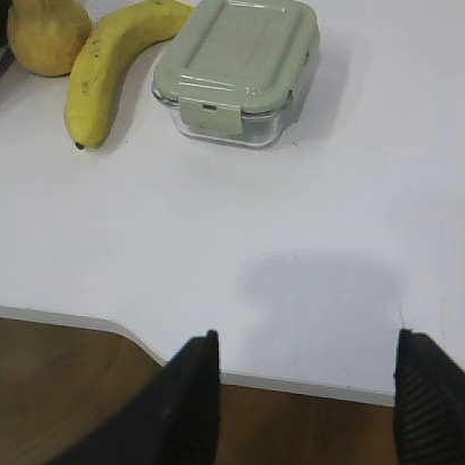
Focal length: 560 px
1. My fingers vs the pear: how far apart, left to right (millimetres)? Tell me briefly.
Around 197 mm left.
2. How much approach distance remains between the fingertips and the pear (millimetres)? Tell me briefly.
391 mm along the approach axis.
3. To aim the TCP right at the pear, is that up or down in the image? Tell me briefly.
Up, in the camera frame.
